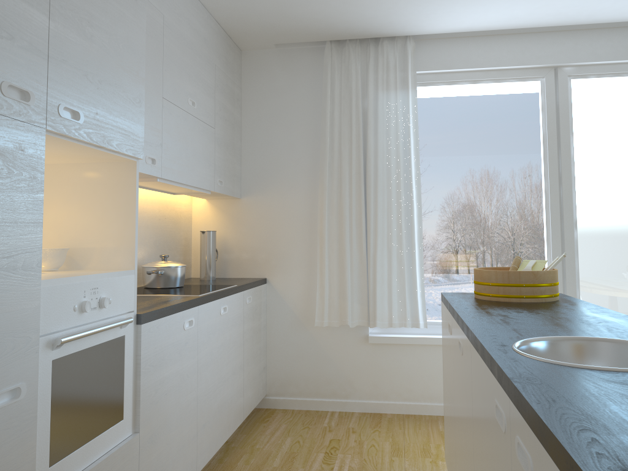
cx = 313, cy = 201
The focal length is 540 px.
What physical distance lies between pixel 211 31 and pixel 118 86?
1.75 m

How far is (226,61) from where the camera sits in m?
3.85

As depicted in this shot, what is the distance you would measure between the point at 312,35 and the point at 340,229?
1.42m

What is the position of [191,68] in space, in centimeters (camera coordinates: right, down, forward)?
(-72, -77, 318)

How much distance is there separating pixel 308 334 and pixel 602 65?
285 cm

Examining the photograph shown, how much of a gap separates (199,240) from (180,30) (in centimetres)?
169

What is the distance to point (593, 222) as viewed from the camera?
3822 millimetres

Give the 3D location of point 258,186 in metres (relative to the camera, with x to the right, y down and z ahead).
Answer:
(-0.42, -0.11, 4.12)

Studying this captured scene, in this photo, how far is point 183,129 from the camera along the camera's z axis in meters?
3.05

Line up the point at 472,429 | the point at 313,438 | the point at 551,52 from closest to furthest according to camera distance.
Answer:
the point at 472,429, the point at 313,438, the point at 551,52

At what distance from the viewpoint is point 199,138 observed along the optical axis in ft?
10.8

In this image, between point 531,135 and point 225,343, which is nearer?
point 225,343

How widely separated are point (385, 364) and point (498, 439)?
2.74m

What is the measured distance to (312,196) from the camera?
4.05m

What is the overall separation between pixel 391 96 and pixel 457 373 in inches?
91.7

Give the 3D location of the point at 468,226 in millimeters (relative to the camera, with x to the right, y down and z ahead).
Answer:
(1123, 185, 3952)

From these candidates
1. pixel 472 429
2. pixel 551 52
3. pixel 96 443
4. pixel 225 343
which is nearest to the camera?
pixel 472 429

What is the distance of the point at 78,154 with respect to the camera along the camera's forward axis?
76.4 inches

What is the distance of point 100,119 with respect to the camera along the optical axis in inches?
72.0

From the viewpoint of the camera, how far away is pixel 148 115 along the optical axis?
2.62 m

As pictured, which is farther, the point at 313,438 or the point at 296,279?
the point at 296,279

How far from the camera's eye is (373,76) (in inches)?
157

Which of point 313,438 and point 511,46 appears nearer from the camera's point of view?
point 313,438
